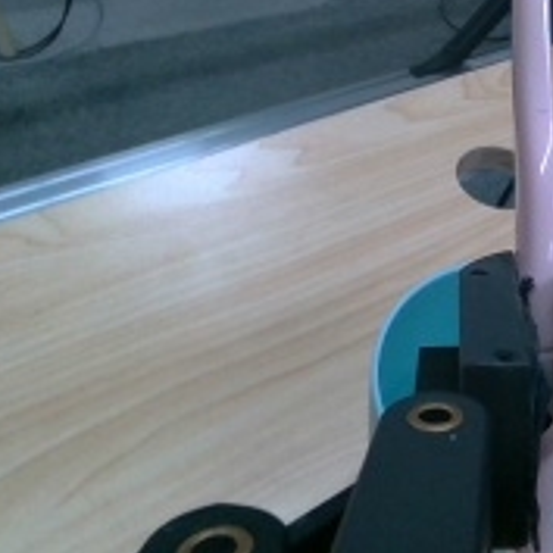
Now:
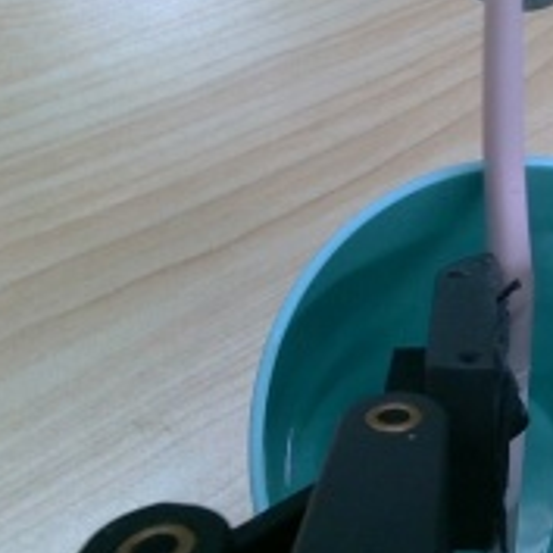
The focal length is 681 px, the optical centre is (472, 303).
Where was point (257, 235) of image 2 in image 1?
[334, 356]
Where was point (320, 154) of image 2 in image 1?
[374, 304]
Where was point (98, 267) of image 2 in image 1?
[231, 376]
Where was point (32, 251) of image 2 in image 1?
[190, 366]
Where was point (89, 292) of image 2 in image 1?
[225, 391]
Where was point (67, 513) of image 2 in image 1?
hidden
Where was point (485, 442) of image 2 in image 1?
on the gripper
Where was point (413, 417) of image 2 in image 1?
on the gripper
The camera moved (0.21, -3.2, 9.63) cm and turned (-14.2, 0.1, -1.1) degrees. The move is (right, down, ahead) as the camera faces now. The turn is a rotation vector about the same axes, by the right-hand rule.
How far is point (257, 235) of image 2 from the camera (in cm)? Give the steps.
Same point in image 1: (334, 356)
Lens distortion: small
Without the rotation = (334, 356) rotated by (14.2, -0.1, 1.1) degrees = (332, 183)
Disparity in x = 332 - 257 = 75 px
Pixels from centre = 332 - 472 = -140 px
Depth = (focal length * move right - pixels from centre * move ahead) / disparity = (681 * 0.21 - (-140) * 9.63) / 75 = (143.01 - (-1348.2)) / 75 = 1491.21 / 75 = 19.9 cm
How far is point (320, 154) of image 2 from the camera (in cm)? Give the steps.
Same point in image 1: (374, 304)
Lens distortion: small
Without the rotation = (374, 304) rotated by (14.2, -0.1, 1.1) degrees = (371, 130)
Disparity in x = 371 - 320 = 51 px
Pixels from centre = 371 - 472 = -101 px
Depth = (focal length * move right - pixels from centre * move ahead) / disparity = (681 * 0.21 - (-101) * 9.63) / 51 = (143.01 - (-972.63)) / 51 = 1115.64 / 51 = 21.9 cm
